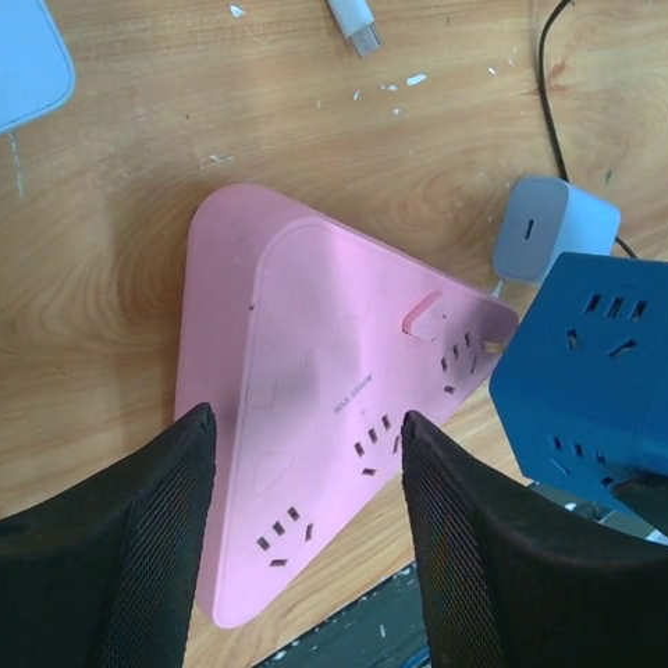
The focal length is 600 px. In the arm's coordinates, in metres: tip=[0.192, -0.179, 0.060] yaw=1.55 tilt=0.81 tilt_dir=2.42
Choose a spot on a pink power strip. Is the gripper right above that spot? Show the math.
Pink power strip: pixel (336, 334)
Where the gripper would land: (282, 400)
Offset right in the image ≈ 0.017 m
Offset up in the image ≈ 0.015 m
Image right, in the arm's axes = (cos(yaw), sin(yaw)) = (cos(1.55), sin(1.55)) = (0.021, 1.000)
Image up, in the arm's axes = (-sin(yaw), cos(yaw)) = (-1.000, 0.021)
Move = offset right · image right + offset up · image up = 0.017 · (0.021, 1.000) + 0.015 · (-1.000, 0.021) = (-0.015, 0.017) m
Target = tip + move = (0.192, -0.179) + (-0.015, 0.017) = (0.177, -0.162) m
Distance to move = √((-0.015)² + 0.017²) = 0.023 m
Lined up (within 0.02 m)? 0.023 ≥ 0.02, so no
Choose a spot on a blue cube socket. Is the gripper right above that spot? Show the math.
Blue cube socket: pixel (628, 382)
Where the gripper would land: (282, 400)
Offset right in the image ≈ 0.076 m
Offset up in the image ≈ 0.006 m
Image right, in the arm's axes = (cos(yaw), sin(yaw)) = (cos(1.55), sin(1.55)) = (0.021, 1.000)
Image up, in the arm's axes = (-sin(yaw), cos(yaw)) = (-1.000, 0.021)
Move = offset right · image right + offset up · image up = 0.076 · (0.021, 1.000) + 0.006 · (-1.000, 0.021) = (-0.004, 0.076) m
Target = tip + move = (0.192, -0.179) + (-0.004, 0.076) = (0.188, -0.103) m
Distance to move = √((-0.004)² + 0.076²) = 0.076 m
Lined up (within 0.02 m)? 0.076 ≥ 0.02, so no
